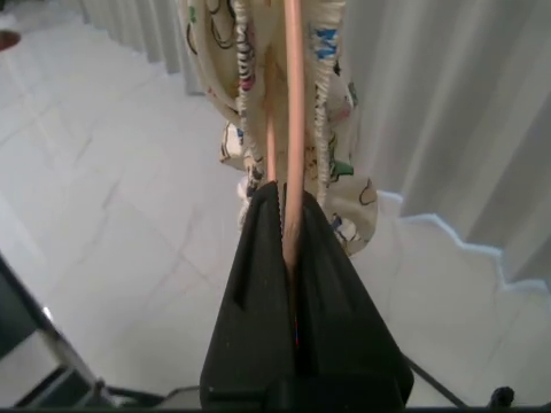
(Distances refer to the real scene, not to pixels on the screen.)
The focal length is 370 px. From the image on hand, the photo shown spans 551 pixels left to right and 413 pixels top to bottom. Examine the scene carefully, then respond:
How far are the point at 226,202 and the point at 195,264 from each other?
31.5 cm

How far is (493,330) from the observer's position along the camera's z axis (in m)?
1.182

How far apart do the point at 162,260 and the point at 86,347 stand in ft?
1.198

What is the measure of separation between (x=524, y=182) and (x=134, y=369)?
4.193 ft

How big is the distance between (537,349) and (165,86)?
205.4 cm

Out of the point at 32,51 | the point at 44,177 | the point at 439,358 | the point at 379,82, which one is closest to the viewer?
the point at 439,358

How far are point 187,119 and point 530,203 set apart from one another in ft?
4.891

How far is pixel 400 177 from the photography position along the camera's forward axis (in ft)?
4.886

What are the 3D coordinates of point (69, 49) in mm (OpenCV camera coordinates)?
(-1407, -1071, 2402)

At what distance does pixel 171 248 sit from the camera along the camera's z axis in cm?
134.5

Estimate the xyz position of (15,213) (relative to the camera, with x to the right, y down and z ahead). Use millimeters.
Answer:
(-1053, 30, 1410)

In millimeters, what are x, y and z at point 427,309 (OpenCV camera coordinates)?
(490, 333, 1225)

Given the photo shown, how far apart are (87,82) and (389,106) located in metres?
1.772

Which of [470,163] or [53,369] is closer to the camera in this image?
[53,369]

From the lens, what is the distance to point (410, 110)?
1.288m

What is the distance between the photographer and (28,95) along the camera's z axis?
2.007 metres

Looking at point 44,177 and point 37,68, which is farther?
point 37,68

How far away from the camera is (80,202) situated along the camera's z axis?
1.471m

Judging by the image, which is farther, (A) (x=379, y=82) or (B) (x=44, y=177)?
(B) (x=44, y=177)

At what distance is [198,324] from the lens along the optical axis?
1.147 metres

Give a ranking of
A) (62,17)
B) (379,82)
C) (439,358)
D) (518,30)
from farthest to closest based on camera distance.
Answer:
(62,17) → (379,82) → (439,358) → (518,30)

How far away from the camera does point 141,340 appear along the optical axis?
1.097 metres

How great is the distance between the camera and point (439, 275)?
1.310 meters
